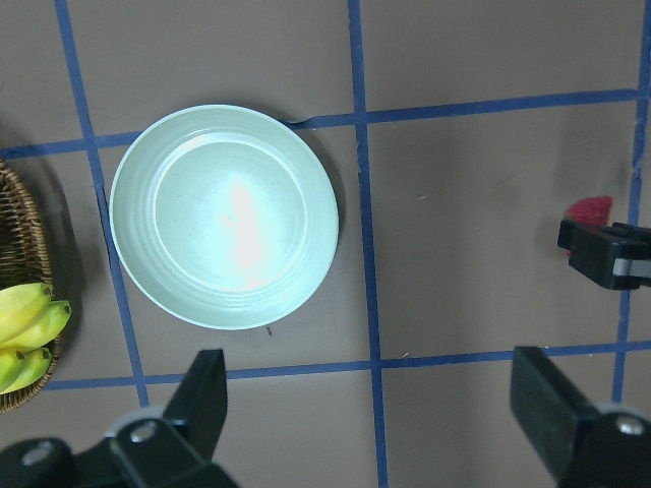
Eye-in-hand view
Question: After mirroring the image top-to-bottom, is the plate at pixel x=225, y=221 on the left or right side?
Answer: left

Question: Would tapping the plate at pixel x=225, y=221 from the left move it closer to the middle of the image?
Answer: yes

